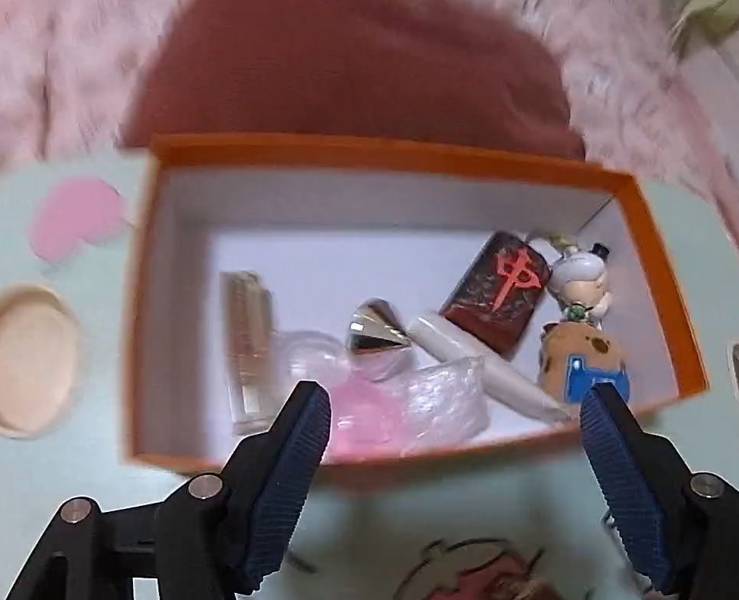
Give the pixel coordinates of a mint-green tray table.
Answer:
(67, 486)

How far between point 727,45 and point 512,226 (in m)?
0.841

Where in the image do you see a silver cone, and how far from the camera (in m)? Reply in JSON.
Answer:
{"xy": [382, 333], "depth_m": 0.219}

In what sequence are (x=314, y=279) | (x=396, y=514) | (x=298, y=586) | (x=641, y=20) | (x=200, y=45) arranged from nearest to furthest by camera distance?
(x=298, y=586) < (x=396, y=514) < (x=314, y=279) < (x=200, y=45) < (x=641, y=20)

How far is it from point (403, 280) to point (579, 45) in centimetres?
54.8

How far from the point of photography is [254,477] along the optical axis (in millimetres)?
81

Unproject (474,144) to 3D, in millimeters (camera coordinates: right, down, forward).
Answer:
(62, -95, 274)

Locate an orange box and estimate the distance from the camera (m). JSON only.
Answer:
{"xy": [377, 155], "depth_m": 0.198}

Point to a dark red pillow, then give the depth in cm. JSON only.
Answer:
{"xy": [338, 46], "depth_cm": 25.7}

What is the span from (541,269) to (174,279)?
0.183m

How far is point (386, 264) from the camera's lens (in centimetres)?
24.7

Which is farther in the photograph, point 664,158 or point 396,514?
point 664,158

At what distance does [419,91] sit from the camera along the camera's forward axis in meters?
0.263

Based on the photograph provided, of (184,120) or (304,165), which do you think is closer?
(304,165)

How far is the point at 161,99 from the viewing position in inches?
10.22

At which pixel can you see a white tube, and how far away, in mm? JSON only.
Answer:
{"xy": [492, 371], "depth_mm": 216}

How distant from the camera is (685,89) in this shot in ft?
2.348

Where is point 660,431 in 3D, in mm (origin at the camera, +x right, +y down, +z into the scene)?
(171, 83, 240)

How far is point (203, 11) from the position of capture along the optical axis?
0.867 ft

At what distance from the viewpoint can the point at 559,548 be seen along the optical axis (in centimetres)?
20.4

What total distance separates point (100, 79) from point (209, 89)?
217mm

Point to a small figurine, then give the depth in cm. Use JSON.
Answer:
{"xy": [582, 339], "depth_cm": 21.9}

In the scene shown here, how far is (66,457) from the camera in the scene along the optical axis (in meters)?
0.181
